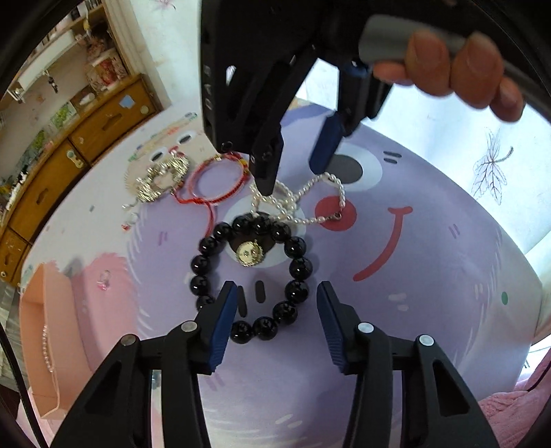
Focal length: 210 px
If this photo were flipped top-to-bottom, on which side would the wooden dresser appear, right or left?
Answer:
left
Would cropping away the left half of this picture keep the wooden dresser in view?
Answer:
no
